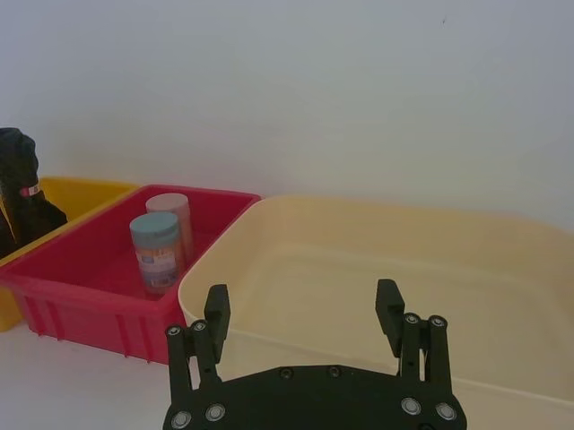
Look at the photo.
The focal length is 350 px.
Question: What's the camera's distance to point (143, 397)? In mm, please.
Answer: Point (143, 397) sits about 281 millimeters away.

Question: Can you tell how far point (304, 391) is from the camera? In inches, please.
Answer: Depth: 4.1 inches.

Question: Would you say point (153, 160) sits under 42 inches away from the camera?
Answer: Yep

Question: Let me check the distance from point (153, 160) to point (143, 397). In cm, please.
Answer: 33.1 centimeters or so.

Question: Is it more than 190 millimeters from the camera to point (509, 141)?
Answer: Yep

